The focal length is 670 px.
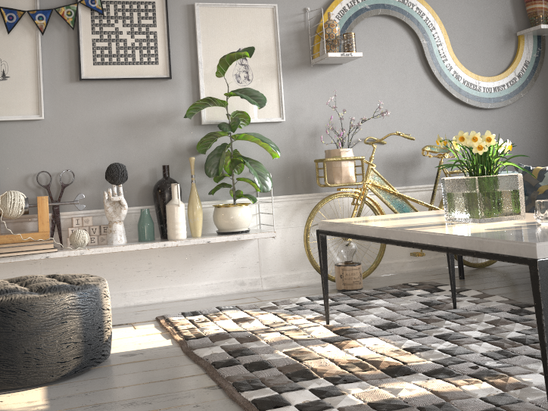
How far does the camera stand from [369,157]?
15.5 feet

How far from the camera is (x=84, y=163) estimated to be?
4.06 metres

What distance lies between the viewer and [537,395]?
2.15 meters

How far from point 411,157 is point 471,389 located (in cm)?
279

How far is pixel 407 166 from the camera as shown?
15.9ft

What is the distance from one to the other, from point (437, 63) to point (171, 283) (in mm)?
2467

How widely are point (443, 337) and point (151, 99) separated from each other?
91.0 inches

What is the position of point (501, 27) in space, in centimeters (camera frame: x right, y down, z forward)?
(175, -136, 511)

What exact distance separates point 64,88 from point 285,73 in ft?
4.81

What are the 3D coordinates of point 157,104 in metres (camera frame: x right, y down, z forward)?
(-0.74, -0.64, 4.20)

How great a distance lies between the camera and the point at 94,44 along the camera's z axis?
4032 mm

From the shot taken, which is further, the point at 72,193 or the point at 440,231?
the point at 72,193

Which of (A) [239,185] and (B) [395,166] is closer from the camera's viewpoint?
(A) [239,185]

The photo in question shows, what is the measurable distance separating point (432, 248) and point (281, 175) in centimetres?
227

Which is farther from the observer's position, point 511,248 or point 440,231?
point 440,231

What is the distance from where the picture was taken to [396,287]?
162 inches

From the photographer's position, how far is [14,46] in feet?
12.7

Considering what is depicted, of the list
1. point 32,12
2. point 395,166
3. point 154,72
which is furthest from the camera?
point 395,166

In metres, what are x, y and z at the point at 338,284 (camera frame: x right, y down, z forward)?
(0.39, 0.48, 4.19)

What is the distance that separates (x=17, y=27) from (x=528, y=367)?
128 inches

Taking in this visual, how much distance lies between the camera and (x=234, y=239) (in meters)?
4.08

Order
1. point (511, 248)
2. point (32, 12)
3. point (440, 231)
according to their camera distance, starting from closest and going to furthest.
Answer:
1. point (511, 248)
2. point (440, 231)
3. point (32, 12)

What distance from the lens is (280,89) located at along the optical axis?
14.7 feet
